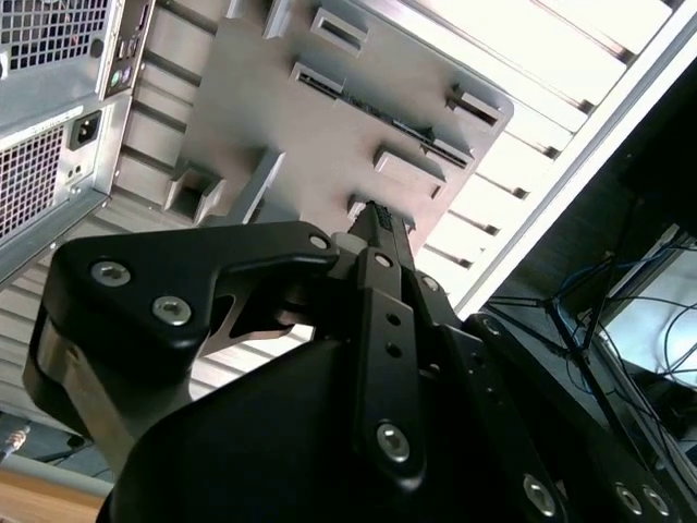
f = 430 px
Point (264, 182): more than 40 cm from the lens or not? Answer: no
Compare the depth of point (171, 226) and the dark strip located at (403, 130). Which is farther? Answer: point (171, 226)
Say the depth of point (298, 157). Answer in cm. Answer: 34.4 cm
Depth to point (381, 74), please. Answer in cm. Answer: 31.0 cm
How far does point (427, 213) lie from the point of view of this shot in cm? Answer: 36.5 cm
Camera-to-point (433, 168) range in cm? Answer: 34.2 cm
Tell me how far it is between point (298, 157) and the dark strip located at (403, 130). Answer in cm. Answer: 8.5 cm
